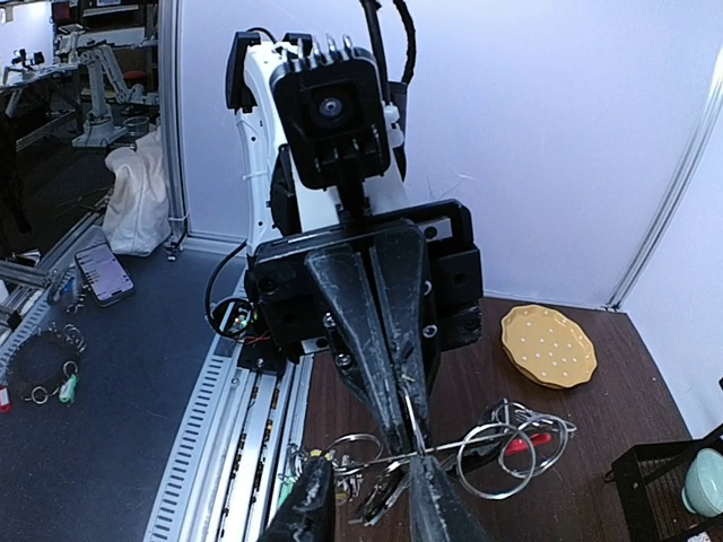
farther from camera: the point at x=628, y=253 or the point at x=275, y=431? The point at x=628, y=253
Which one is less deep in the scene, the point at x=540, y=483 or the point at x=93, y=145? The point at x=540, y=483
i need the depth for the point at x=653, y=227 ~693 millimeters
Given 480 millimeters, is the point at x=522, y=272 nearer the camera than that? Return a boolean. False
